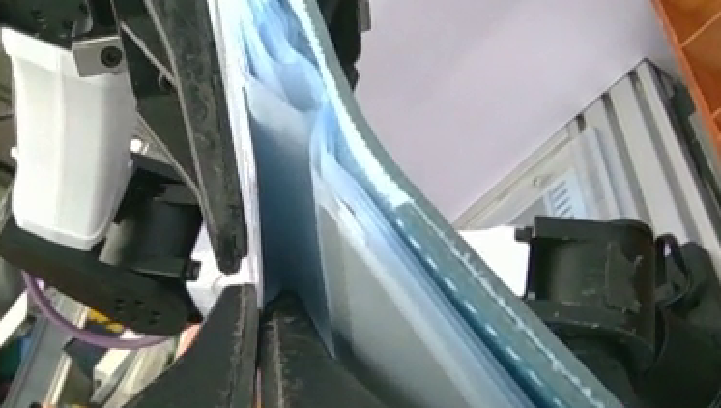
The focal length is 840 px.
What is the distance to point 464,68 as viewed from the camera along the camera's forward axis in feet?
2.46

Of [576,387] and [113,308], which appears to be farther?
[113,308]

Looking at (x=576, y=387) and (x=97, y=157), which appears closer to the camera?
(x=576, y=387)

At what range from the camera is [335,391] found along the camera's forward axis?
95 mm

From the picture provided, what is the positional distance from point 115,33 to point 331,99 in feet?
0.45

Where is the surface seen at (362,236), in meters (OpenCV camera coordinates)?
(0.000, 0.004, 0.095)

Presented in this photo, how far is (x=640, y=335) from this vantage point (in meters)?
0.44

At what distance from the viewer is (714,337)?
0.52m

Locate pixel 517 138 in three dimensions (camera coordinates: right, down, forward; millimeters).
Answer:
(144, -62, 804)

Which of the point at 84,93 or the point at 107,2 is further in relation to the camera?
the point at 84,93

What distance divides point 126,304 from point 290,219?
0.41 m

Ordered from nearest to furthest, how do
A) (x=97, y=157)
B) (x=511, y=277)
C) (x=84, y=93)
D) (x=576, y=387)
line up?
(x=576, y=387)
(x=84, y=93)
(x=97, y=157)
(x=511, y=277)

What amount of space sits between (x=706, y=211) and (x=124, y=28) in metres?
0.50

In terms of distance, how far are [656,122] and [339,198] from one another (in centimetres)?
63.8

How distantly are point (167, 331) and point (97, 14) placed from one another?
1.058ft

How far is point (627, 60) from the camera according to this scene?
742 mm

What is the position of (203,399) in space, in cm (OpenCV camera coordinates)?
(-1.7, 2.1, 9.0)

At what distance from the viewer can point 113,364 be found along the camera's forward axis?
388.1 cm

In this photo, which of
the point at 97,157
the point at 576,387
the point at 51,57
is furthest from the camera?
the point at 97,157

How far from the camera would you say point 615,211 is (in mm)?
674

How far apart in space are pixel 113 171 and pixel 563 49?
44.0 centimetres

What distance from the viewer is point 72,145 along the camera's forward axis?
0.41 metres

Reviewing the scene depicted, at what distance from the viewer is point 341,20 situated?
0.675 feet
